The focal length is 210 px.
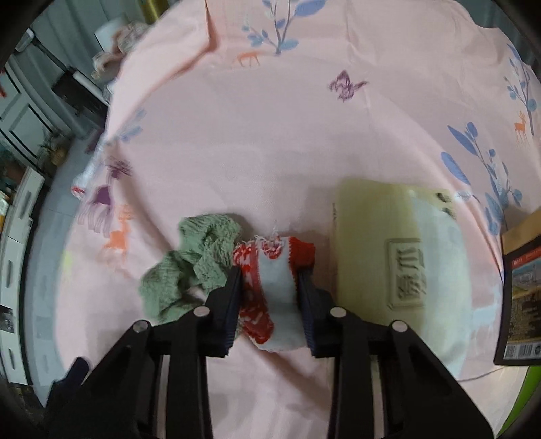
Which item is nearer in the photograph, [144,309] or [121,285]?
[144,309]

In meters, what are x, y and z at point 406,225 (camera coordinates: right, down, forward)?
(0.075, 0.002, 0.099)

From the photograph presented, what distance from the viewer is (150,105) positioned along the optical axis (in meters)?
0.279

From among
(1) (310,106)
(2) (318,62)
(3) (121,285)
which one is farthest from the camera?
(2) (318,62)

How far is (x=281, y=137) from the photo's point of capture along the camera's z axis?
0.205 metres

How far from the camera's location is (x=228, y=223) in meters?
0.155

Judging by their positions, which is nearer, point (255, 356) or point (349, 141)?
point (255, 356)

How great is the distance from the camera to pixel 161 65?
300 millimetres

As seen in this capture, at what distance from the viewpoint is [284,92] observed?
23.5cm

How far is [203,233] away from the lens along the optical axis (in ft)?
0.478

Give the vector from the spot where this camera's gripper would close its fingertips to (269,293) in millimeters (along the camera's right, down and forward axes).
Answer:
(-2, 1, -26)

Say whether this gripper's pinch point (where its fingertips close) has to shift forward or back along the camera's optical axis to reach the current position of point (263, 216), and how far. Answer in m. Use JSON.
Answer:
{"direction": "forward", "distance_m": 0.044}

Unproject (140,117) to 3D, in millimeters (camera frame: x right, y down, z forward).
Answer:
(-221, -177, 268)

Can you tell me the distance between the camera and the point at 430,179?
0.162 metres

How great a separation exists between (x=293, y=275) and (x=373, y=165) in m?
0.141

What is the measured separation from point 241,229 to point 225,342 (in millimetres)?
111

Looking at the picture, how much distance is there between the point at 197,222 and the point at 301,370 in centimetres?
13.6

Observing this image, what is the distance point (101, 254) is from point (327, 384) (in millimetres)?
256

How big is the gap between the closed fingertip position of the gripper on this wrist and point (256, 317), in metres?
0.031

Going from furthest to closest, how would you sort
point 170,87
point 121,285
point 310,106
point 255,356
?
point 170,87, point 310,106, point 121,285, point 255,356

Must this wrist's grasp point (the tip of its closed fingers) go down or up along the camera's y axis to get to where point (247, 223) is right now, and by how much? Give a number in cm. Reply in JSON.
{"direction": "up", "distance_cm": 3.5}

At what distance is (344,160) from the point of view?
185 millimetres

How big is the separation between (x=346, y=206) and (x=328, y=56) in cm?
32.0

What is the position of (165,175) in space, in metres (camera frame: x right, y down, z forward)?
(-0.116, -0.051, 0.204)

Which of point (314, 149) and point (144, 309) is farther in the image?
point (314, 149)

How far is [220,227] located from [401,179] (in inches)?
6.65

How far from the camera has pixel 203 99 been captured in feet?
0.830
